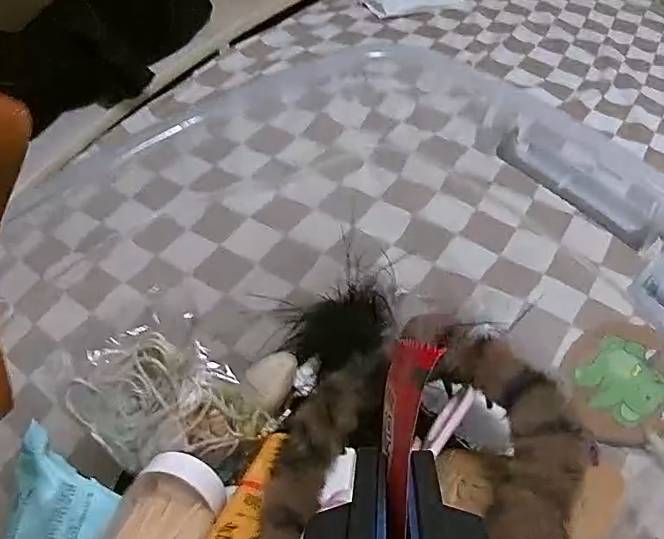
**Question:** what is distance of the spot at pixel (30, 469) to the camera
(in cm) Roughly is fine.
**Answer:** 22cm.

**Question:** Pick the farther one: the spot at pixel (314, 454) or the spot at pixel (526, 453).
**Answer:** The spot at pixel (314, 454).

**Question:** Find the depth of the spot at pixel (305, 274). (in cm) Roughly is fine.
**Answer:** 43cm.

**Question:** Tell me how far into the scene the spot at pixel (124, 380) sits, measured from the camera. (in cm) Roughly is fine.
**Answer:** 26cm.

